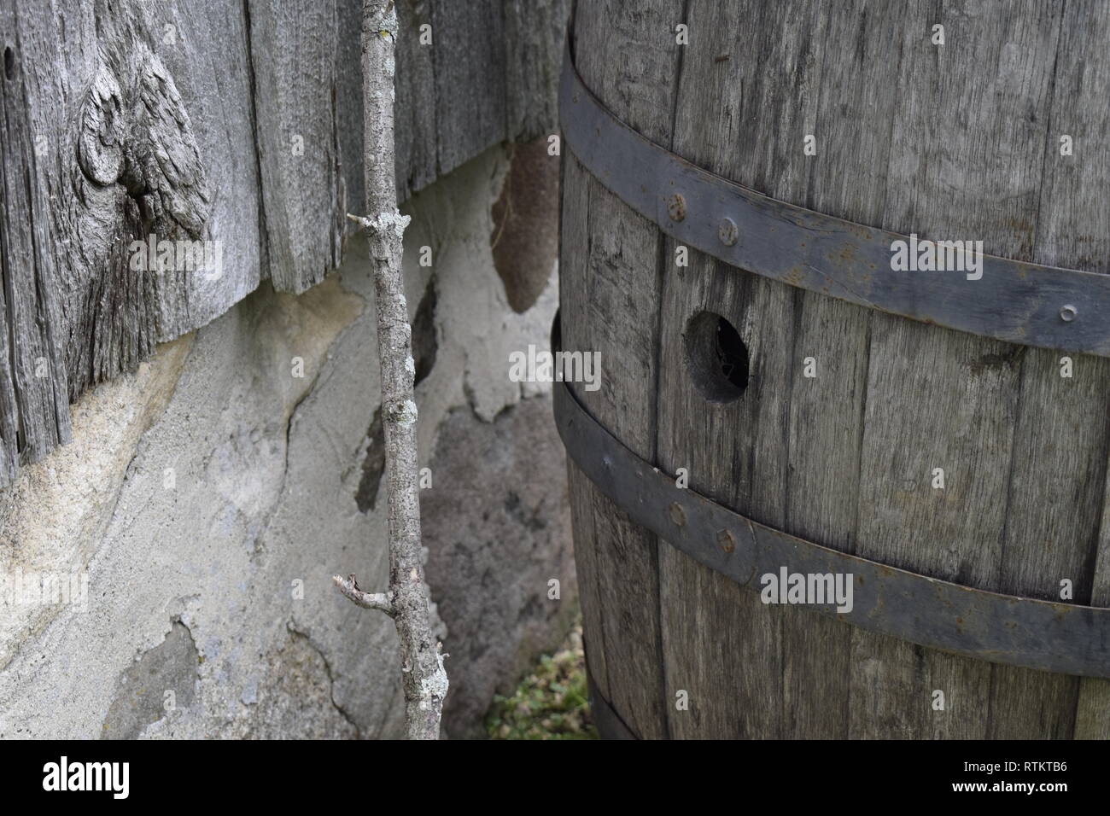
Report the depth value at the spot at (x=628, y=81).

136 centimeters.

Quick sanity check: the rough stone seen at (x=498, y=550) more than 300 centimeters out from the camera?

Nope.

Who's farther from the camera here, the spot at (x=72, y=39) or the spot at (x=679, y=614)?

The spot at (x=679, y=614).

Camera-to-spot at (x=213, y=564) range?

146 centimeters.

